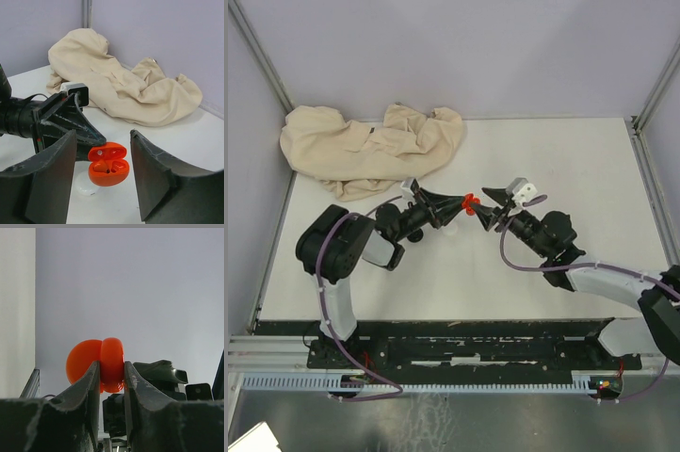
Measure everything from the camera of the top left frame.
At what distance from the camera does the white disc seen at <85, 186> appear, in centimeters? 33.6
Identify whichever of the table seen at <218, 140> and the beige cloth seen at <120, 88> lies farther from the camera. beige cloth
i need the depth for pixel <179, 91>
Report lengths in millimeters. 492
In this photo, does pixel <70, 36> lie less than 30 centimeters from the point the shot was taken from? Nope
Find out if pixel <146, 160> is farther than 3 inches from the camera Yep
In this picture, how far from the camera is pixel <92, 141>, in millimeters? 215
